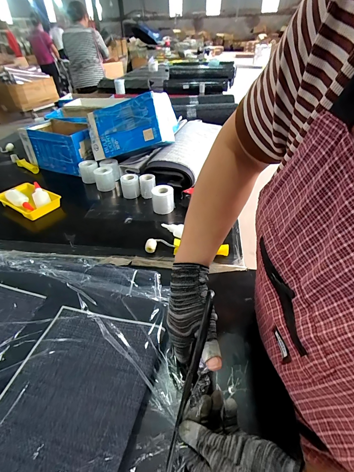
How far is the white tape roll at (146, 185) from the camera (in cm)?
82.6
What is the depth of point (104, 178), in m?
0.849
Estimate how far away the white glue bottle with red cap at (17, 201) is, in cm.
76.6
